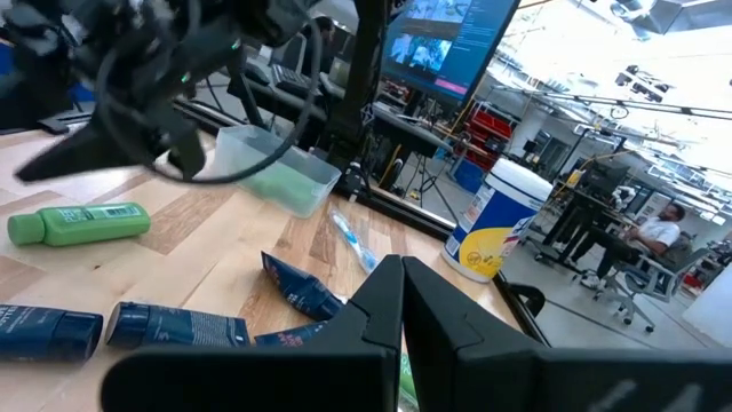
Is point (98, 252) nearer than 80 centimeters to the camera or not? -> yep
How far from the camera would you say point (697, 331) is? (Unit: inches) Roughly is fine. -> About 167 inches.
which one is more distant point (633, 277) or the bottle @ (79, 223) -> Point (633, 277) is the more distant one.
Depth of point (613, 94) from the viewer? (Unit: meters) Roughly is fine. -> The camera is 4.89 meters from point (613, 94).
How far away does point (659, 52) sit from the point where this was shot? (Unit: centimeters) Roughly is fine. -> 461 centimeters, roughly.
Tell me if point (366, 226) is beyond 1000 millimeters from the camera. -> nope
